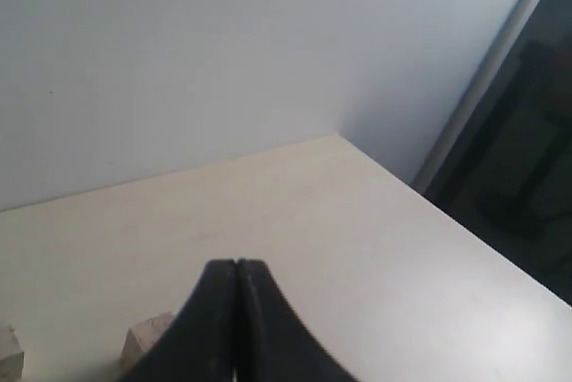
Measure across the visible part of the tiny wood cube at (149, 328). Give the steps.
True size ≈ 6.3 cm
Edges: (121, 357), (166, 312)
Apparent size = √((166 − 121)² + (357 − 312)²) = 64 px
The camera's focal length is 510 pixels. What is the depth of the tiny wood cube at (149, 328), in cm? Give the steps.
Depth = focal length × true size ÷ apparent size = 510 × 6.3 ÷ 64 = 50.2 cm
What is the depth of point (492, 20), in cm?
127.9
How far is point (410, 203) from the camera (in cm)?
96.1
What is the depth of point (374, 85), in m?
1.092
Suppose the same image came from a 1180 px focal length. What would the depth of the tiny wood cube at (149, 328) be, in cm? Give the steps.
Depth = focal length × true size ÷ apparent size = 1180 × 6.3 ÷ 64 = 116.2 cm
